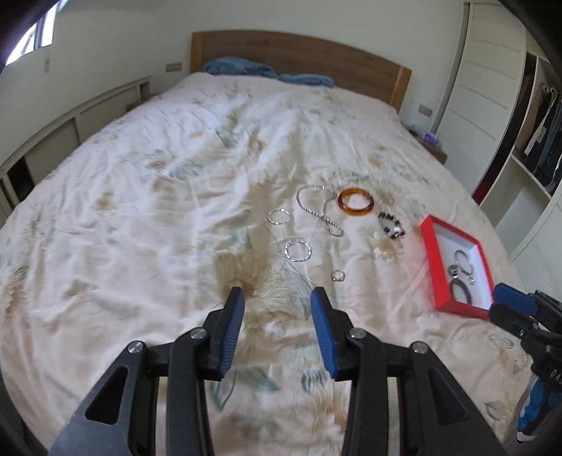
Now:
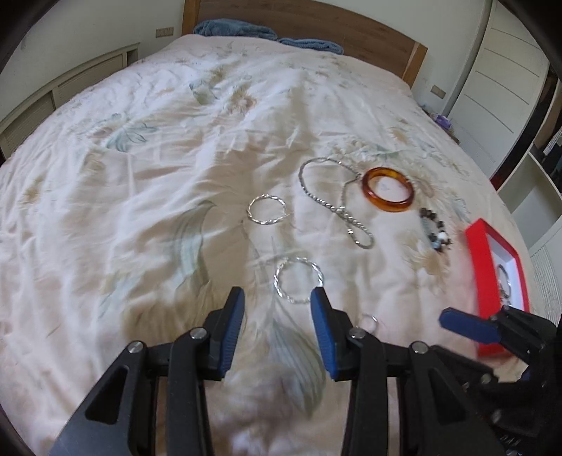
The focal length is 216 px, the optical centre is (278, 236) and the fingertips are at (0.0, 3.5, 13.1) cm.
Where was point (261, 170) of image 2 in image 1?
[274, 194]
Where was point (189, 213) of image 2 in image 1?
[239, 215]
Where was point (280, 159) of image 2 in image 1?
[285, 187]
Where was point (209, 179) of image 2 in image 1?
[247, 199]
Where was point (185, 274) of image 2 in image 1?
[240, 243]
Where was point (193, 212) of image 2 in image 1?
[241, 215]
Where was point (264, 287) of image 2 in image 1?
[279, 254]
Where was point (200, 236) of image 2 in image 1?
[245, 227]
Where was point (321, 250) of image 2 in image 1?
[309, 235]
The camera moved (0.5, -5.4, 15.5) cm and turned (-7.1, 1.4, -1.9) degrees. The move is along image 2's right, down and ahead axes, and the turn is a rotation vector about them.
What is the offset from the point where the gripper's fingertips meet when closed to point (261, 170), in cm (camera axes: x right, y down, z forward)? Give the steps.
In image 1: (274, 194)
Lens distortion: small
Without the rotation = (274, 194) rotated by (7.1, -1.4, 1.9) degrees = (270, 165)
Shift in x = 270 − 261 = 9 px, too small to triangulate
Estimated depth ≈ 22.7 cm
Right of the camera ≈ -1.9 cm
Down from the camera ≈ -7.2 cm
From the fingertips = (right, down, depth) − fingertips = (-1.9, -7.2, 22.7) − (0.0, 3.5, 13.1) = (-1.9, -10.7, 9.6) cm
Between the fingers? no
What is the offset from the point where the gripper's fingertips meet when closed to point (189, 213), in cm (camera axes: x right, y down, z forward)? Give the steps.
In image 1: (239, 215)
Lens distortion: too large to triangulate
Estimated depth ≈ 16.4 cm
Right of the camera ≈ -7.2 cm
Down from the camera ≈ -1.8 cm
From the fingertips = (right, down, depth) − fingertips = (-7.2, -1.8, 16.4) − (0.0, 3.5, 13.1) = (-7.2, -5.3, 3.3) cm
Between the fingers? no
